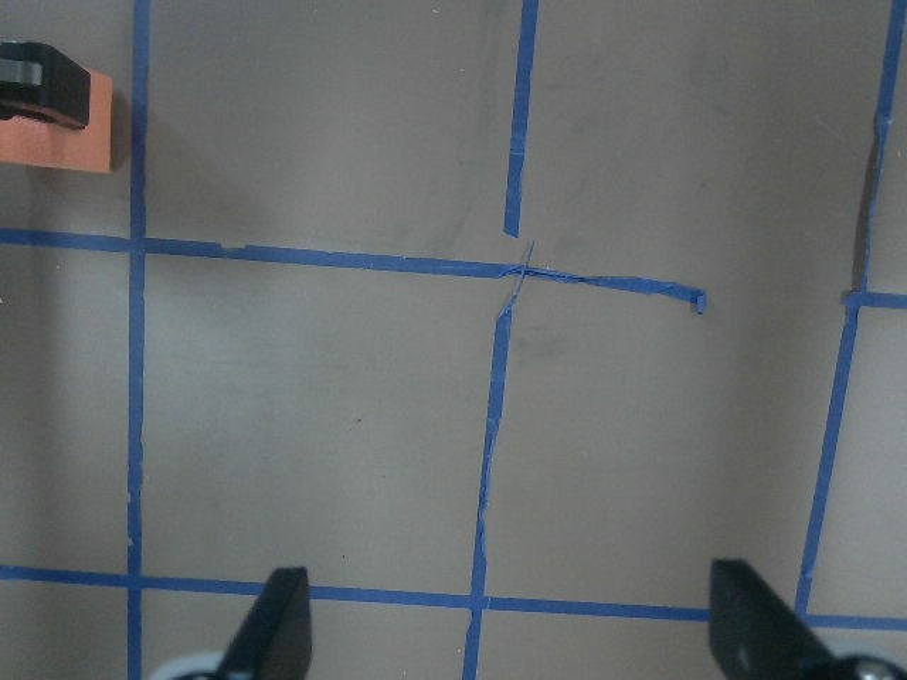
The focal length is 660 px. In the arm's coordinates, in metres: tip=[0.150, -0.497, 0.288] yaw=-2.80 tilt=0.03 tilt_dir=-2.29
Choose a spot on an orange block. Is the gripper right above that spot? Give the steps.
Orange block: pixel (30, 142)
Going straight down, the gripper lands at: (465, 390)
Offset right in the image ≈ -0.238 m
Offset up in the image ≈ 0.156 m
Image right, in the arm's axes = (cos(yaw), sin(yaw)) = (cos(-2.80), sin(-2.80)) = (-0.942, -0.335)
Image up, in the arm's axes = (-sin(yaw), cos(yaw)) = (0.335, -0.942)
Move = offset right × image right + offset up × image up = -0.238 × (-0.942, -0.335) + 0.156 × (0.335, -0.942) = (0.276, -0.067) m
Target = tip + move = (0.150, -0.497) + (0.276, -0.067) = (0.426, -0.564) m
Length of the move = √(0.276² + (-0.067)²) = 0.284 m
Lined up (within 0.02 m)? 0.284 ≥ 0.02, so no
